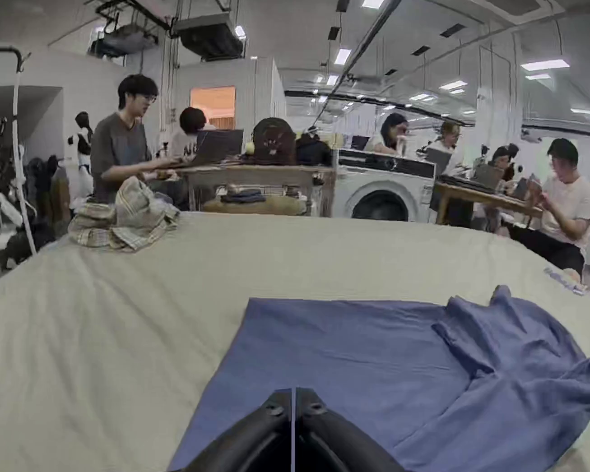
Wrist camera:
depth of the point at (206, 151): 132.0 centimetres
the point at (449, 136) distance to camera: 201.4 centimetres
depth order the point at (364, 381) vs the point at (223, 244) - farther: The point at (223, 244)
